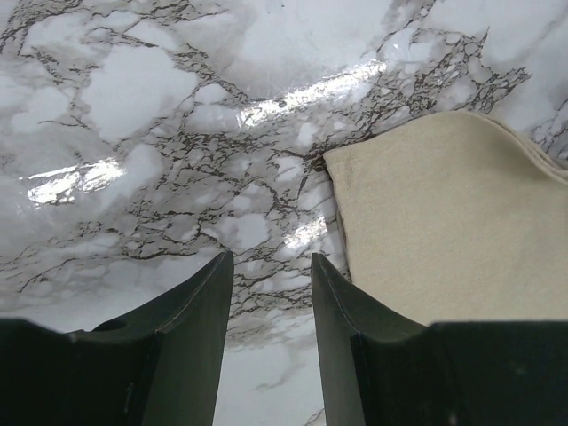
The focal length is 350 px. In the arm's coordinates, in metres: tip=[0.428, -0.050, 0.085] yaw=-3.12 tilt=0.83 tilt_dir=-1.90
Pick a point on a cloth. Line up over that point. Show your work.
Cloth: pixel (453, 203)
Going straight down, the gripper lands at: (237, 237)
Offset right in the image: about 0.164 m
Offset up in the image: about 0.016 m
Image right, in the arm's axes = (cos(yaw), sin(yaw)) = (cos(-3.12), sin(-3.12)) = (-1.000, -0.022)
Image up, in the arm's axes = (-sin(yaw), cos(yaw)) = (0.022, -1.000)
Move = offset right * image right + offset up * image up = 0.164 * (-1.000, -0.022) + 0.016 * (0.022, -1.000) = (-0.164, -0.020) m
Goal = tip + move = (0.428, -0.050) + (-0.164, -0.020) = (0.264, -0.070) m
Length of the move = sqrt((-0.164)^2 + (-0.020)^2) = 0.165 m
Already lined up (within 0.02 m)? 0.165 >= 0.02, so no
